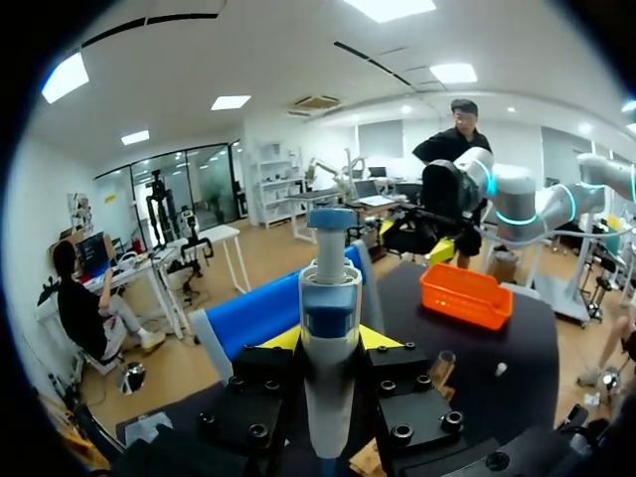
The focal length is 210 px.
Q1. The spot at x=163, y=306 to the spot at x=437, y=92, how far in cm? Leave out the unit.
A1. 470

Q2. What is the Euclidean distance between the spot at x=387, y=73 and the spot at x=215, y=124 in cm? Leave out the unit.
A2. 371

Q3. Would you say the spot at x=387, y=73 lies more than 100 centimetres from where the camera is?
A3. yes

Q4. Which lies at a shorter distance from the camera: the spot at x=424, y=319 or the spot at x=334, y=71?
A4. spot at x=424, y=319

